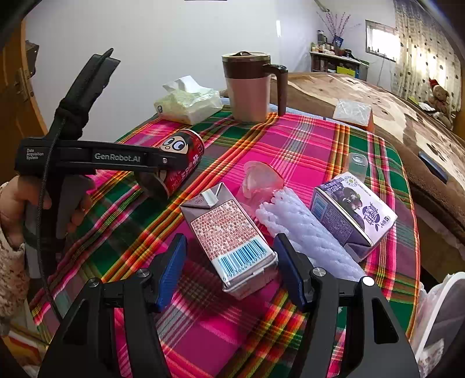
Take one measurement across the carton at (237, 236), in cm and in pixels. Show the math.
True span: about 3.3 cm
Endpoints: (206, 254), (256, 226)
Span in the image = sqrt((256 - 206)^2 + (254 - 226)^2) = 57 px
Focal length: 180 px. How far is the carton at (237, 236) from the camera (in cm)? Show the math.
Distance from the camera = focal length * true span / span in the image = 180 * 3.3 / 57 = 10.4 cm
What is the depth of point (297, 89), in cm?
60.5
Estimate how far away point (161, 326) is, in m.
0.104
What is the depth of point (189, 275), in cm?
13.6
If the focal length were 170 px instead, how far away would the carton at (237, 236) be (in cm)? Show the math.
Distance from the camera = focal length * true span / span in the image = 170 * 3.3 / 57 = 9.8 cm
